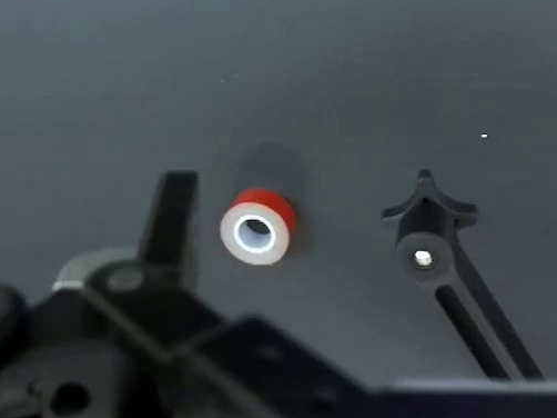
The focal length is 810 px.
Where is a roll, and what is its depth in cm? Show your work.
Pixel: (257, 221)
Edges: (241, 260), (275, 193)
Size in pixels = sqrt((275 - 241)^2 + (260 - 193)^2) = 75 px
Real size ≈ 5.8 cm
Distance = focal length * real size / size in pixels = 810 * 5.8 / 75 = 62.6 cm
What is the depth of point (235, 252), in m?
0.616
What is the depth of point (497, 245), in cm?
58.6
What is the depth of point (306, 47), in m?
0.567
